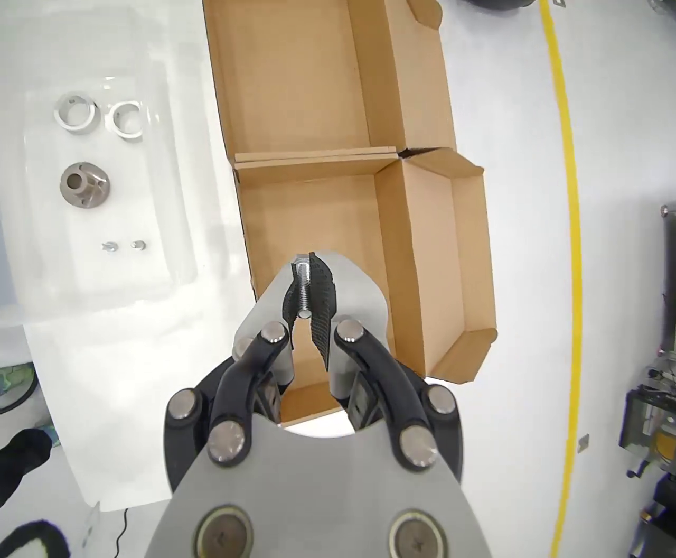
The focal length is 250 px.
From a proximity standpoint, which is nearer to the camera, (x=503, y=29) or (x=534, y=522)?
(x=503, y=29)

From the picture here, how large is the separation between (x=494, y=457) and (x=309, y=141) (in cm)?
195.6

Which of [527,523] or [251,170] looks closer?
[251,170]

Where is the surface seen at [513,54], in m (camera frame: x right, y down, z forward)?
(1.047, -1.179, 1.263)

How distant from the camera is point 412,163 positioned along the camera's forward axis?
347mm

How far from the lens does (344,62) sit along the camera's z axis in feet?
1.232

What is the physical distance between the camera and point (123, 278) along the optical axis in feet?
1.064

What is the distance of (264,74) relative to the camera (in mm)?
347

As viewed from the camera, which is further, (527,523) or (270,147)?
(527,523)

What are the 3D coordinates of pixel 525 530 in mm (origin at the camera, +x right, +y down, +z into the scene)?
(1401, 1803, 1520)

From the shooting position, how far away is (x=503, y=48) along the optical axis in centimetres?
124.8

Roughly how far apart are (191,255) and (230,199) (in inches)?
3.60

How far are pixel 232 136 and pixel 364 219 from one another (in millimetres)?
215

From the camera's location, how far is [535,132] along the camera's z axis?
131.9 centimetres

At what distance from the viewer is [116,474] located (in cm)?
33.6

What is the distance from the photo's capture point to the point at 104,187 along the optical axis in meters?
0.307

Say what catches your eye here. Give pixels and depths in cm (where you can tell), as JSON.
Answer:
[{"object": "threaded bolt", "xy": [302, 288], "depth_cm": 12.4}, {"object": "flanged hub", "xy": [84, 184], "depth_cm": 28.7}, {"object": "clear tray", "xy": [158, 222]}]

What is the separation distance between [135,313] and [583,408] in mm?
2503
